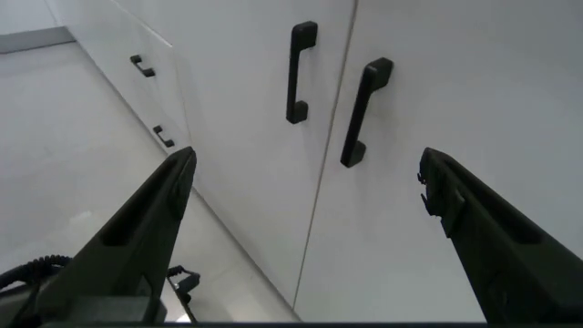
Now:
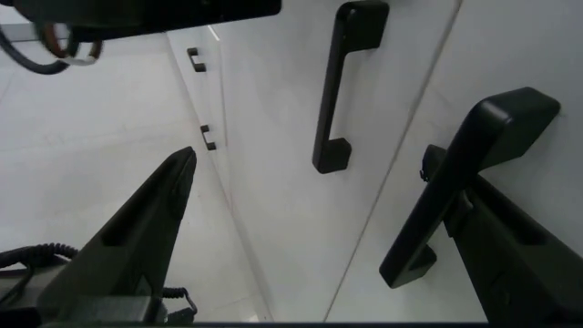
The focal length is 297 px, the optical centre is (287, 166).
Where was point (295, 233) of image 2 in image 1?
[274, 181]
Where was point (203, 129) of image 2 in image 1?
[156, 130]
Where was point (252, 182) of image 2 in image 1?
[224, 160]
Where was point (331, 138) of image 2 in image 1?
[296, 100]
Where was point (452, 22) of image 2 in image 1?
[347, 34]
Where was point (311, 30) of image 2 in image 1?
[270, 38]
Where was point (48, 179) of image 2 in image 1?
out of view
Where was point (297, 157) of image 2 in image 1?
[269, 123]
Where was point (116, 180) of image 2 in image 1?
[73, 197]
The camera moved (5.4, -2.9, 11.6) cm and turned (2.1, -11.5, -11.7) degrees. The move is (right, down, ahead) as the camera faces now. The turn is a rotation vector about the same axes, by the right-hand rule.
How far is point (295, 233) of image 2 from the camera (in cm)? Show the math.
In image 1: (274, 181)
Lens distortion: small
Corrected for the turn = (274, 181) rotated by (-2.1, 11.5, 11.7) degrees = (330, 195)
Disparity in y = 195 - 233 = -38 px
Pixels from centre = 195 - 166 = 29 px
Depth = (focal length × move down - pixels from centre × move ahead) / disparity = (297 × (-2.9) - 29 × 11.6) / (-38) = (-861.3 - 336.4) / (-38) = -1197.7 / (-38) = 31.5 cm
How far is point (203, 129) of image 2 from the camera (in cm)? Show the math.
In image 1: (156, 130)
Lens distortion: small
Corrected for the turn = (156, 130) rotated by (-2.1, 11.5, 11.7) degrees = (230, 125)
Disparity in x = 230 - 203 = 27 px
Pixels from centre = 230 - 287 = -57 px
Depth = (focal length × move right - pixels from centre × move ahead) / disparity = (297 × 5.4 - (-57) × 11.6) / 27 = (1603.8 - (-661.2)) / 27 = 2265 / 27 = 83.9 cm
